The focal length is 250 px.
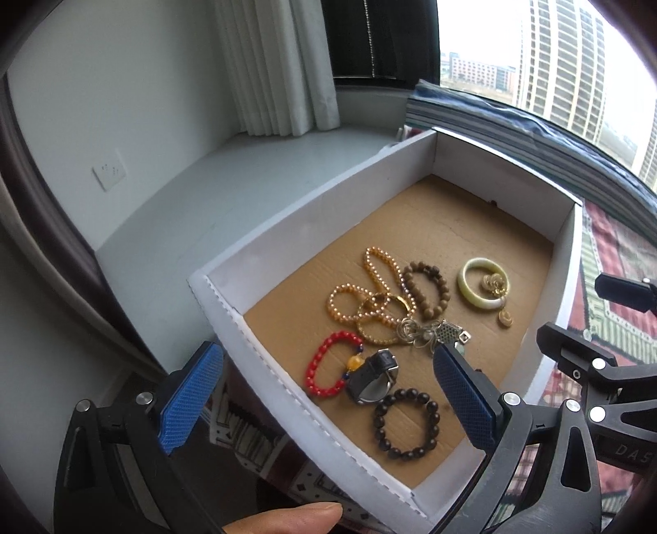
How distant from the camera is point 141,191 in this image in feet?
1.966

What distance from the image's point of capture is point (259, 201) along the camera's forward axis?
49.4cm

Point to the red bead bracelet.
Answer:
[329, 364]

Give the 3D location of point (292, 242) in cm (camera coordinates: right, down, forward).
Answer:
(-4.2, -3.8, 31.5)

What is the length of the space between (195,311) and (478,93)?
3.016 feet

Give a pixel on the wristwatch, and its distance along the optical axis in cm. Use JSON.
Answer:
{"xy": [373, 377], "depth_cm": 19.5}

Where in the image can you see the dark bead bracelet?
(407, 425)

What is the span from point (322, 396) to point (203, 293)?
16.0 cm

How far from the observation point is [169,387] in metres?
0.071

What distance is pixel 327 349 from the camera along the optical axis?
10.98 inches

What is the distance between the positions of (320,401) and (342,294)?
0.137 meters

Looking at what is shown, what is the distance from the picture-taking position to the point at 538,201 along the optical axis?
0.309 metres

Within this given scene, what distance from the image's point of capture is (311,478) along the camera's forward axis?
18.6 cm

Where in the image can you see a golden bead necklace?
(370, 300)

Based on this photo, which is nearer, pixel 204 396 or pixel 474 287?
pixel 204 396

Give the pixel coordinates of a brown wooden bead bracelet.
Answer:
(427, 290)

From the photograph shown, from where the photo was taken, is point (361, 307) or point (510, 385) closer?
point (510, 385)

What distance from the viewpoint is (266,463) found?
200 millimetres

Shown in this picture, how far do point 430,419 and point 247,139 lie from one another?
89.5 centimetres

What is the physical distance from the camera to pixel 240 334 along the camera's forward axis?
0.636ft

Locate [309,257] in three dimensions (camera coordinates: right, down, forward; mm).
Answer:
(-24, -21, 361)

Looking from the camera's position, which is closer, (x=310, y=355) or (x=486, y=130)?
(x=310, y=355)

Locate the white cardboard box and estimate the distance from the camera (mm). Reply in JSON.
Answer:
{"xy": [295, 230], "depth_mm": 307}
